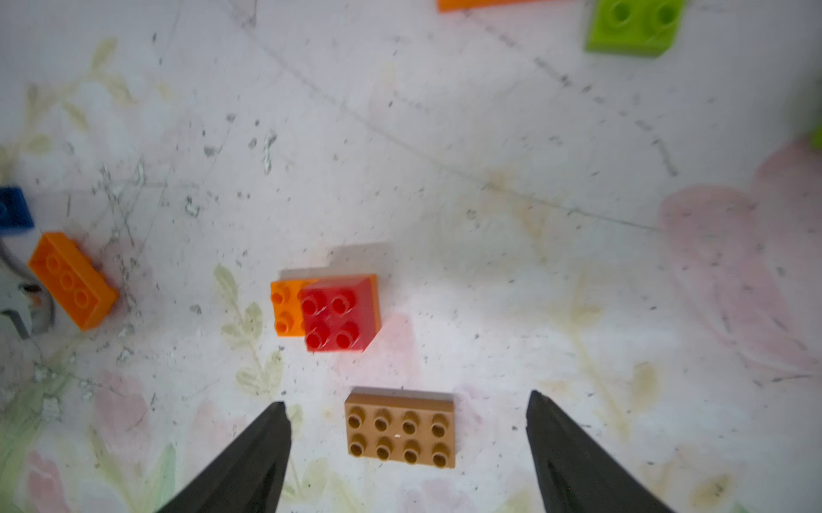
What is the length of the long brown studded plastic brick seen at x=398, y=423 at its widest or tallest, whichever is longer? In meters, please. 0.062 meters
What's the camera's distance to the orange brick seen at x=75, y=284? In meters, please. 0.202 meters
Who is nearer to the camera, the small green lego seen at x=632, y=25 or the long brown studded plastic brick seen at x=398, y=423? the small green lego
